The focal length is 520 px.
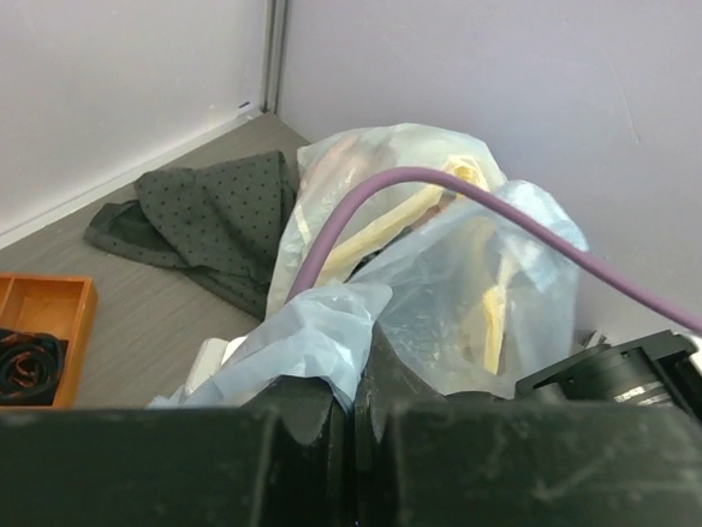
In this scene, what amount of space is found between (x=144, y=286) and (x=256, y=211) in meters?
0.187

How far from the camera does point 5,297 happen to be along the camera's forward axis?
627 millimetres

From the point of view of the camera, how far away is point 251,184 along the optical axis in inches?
29.86

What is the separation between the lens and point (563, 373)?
24.4cm

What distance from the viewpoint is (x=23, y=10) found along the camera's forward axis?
58.9 centimetres

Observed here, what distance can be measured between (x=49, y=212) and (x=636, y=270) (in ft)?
2.799

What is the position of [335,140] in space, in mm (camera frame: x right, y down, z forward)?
(-22, -187, 789)

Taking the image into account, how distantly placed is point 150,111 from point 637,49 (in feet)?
2.252

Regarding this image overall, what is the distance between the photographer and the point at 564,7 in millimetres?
606

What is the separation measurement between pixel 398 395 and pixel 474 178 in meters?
0.447

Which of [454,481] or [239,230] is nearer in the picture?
[454,481]

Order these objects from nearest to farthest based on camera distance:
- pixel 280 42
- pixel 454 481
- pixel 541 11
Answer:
pixel 454 481, pixel 541 11, pixel 280 42

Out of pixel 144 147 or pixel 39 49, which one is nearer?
pixel 39 49

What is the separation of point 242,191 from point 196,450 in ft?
2.444

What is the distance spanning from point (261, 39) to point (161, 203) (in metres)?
0.370

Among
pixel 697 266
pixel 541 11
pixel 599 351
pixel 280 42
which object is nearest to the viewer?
pixel 599 351

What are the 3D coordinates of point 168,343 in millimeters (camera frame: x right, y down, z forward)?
(-239, 105, 685)

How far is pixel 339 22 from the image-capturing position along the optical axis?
82.8 centimetres

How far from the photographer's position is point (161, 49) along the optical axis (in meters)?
0.767

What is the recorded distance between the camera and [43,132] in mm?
701

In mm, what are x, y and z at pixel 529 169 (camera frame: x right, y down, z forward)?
(259, -137, 748)

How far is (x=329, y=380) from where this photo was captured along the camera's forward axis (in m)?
0.095

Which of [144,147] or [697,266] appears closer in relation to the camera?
[697,266]
